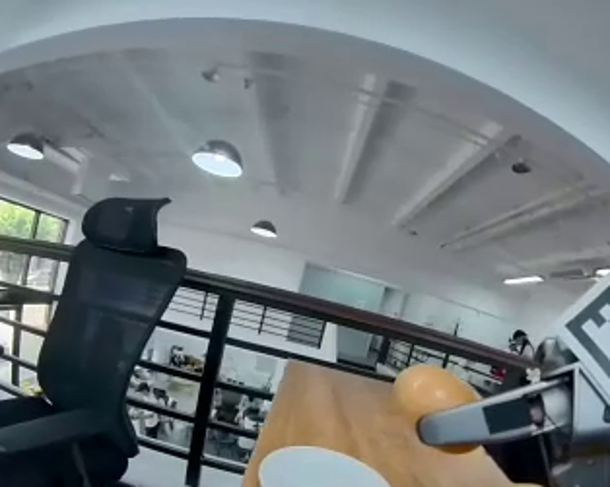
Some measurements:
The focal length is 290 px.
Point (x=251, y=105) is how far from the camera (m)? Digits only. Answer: 3.80
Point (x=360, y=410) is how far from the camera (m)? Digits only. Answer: 0.54
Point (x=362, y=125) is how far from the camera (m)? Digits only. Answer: 3.82
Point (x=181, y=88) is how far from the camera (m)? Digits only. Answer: 3.65
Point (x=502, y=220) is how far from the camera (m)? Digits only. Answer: 4.38
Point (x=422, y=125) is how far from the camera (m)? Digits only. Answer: 3.49
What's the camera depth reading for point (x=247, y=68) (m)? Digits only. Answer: 3.12
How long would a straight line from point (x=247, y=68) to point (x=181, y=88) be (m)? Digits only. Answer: 1.08
